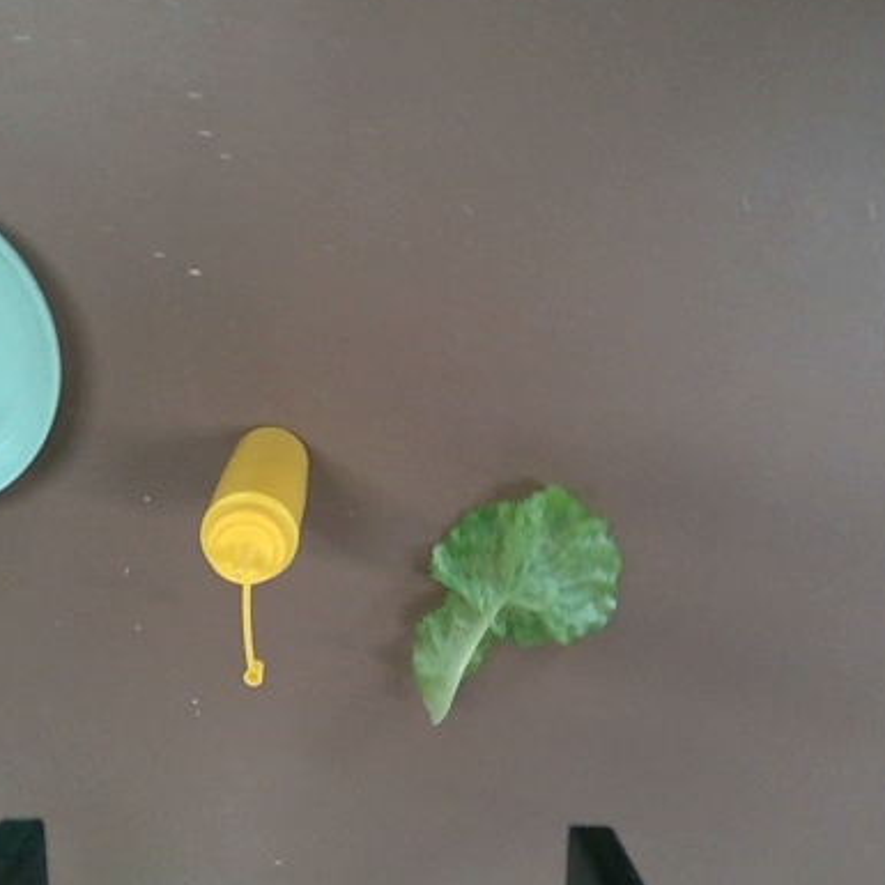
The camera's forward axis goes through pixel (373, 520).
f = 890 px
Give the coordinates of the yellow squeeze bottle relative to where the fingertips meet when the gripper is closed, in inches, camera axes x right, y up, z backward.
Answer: (-1.8, 2.4, -10.2)
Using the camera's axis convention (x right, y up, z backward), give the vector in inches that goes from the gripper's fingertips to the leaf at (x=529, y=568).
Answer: (4.3, 1.2, -16.0)
